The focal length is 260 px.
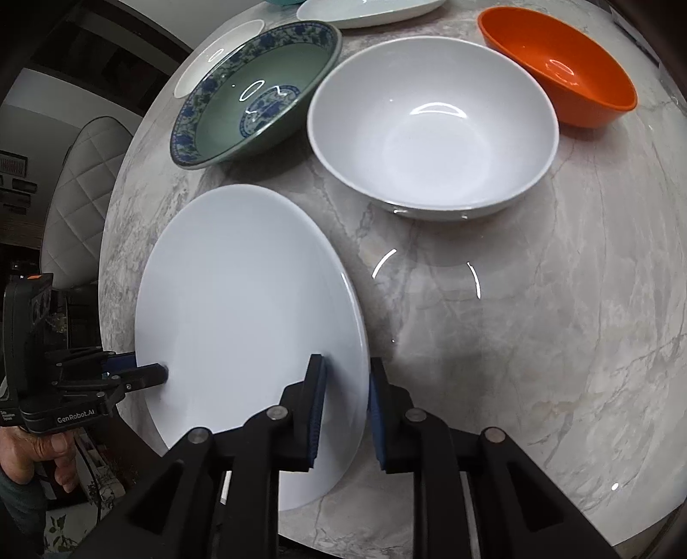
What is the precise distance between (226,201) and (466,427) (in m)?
0.193

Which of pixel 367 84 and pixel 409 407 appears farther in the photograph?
pixel 367 84

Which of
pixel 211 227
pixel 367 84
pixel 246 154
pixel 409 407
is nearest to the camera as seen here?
pixel 409 407

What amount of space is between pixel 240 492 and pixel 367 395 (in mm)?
68

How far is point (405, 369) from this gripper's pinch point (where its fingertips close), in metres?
0.031

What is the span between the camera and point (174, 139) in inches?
5.80

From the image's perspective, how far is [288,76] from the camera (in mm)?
163

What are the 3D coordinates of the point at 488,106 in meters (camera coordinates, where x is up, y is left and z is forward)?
(0.121, -0.093, 0.116)

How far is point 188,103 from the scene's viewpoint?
0.151m

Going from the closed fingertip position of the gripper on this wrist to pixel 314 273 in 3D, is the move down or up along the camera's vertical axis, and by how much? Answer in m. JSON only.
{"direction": "up", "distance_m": 0.047}

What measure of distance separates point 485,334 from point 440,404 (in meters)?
0.043

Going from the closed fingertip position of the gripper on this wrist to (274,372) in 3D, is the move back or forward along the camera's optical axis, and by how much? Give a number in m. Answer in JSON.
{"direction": "forward", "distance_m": 0.022}

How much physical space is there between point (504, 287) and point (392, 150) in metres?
0.102

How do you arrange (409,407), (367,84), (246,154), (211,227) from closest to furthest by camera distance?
(409,407)
(367,84)
(246,154)
(211,227)

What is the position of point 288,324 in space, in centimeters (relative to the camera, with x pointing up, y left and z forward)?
(-1.7, 3.1, 14.5)

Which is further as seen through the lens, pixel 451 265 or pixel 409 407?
pixel 451 265

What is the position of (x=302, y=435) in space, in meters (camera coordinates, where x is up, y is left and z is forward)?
(-0.042, 0.012, 0.070)

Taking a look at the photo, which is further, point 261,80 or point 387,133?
point 261,80

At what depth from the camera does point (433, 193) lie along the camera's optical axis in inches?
5.11

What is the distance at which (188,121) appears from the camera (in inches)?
6.13

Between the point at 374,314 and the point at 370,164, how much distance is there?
87 millimetres

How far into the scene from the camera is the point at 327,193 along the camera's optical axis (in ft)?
0.500

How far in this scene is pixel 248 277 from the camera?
0.158 m

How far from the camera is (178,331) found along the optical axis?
190mm

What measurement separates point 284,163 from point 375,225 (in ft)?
0.282

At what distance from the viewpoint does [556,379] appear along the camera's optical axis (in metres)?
0.099

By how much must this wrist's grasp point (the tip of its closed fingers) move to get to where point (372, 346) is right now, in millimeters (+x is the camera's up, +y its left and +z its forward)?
(10, -14, 7)
